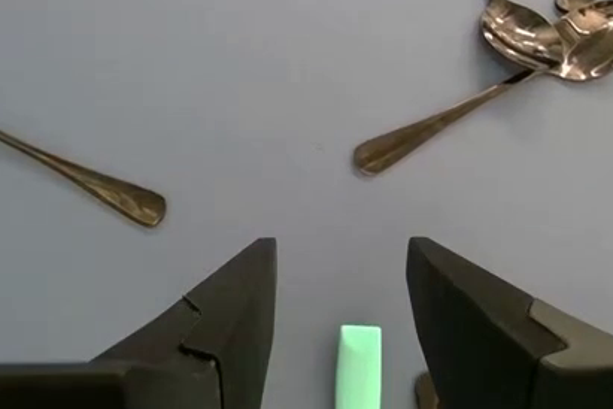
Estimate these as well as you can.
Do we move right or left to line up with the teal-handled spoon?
right

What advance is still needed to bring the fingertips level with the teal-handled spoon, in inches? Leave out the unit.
2.9

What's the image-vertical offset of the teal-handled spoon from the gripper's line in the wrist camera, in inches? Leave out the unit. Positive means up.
-3.8

